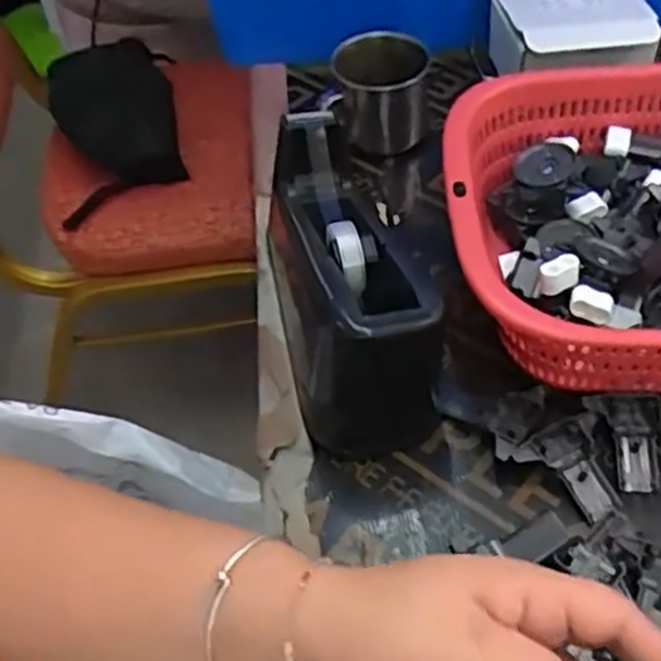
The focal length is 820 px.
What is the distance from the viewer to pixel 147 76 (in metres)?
1.262

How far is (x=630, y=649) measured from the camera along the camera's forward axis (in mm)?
278

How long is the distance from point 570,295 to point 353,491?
17.4 cm

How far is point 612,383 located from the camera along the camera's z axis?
18.70 inches

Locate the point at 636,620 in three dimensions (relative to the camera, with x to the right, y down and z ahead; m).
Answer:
(0.108, 0.102, 0.277)

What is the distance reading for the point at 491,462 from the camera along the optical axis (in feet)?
1.560

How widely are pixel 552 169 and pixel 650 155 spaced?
0.074 metres

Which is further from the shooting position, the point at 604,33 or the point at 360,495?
the point at 604,33

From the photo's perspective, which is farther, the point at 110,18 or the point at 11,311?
the point at 11,311

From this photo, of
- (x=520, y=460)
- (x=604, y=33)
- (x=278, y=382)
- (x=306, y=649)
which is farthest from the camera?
(x=604, y=33)

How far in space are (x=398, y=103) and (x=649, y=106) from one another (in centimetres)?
18.2

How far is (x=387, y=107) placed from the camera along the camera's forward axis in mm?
631

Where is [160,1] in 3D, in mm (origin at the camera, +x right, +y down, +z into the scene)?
(-261, -508, 1327)

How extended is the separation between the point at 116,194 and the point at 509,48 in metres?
0.606

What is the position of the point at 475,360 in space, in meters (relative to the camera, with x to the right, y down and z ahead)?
(0.093, 0.019, 0.518)

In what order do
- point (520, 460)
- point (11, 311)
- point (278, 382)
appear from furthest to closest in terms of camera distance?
point (11, 311)
point (278, 382)
point (520, 460)

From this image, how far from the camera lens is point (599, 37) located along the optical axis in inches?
25.35

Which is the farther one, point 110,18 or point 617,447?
point 110,18

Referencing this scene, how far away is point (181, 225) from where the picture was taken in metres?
1.077

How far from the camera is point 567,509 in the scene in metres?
0.453

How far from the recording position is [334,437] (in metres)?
0.496

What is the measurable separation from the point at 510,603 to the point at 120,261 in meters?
0.881

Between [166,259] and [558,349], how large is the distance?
70.3 cm
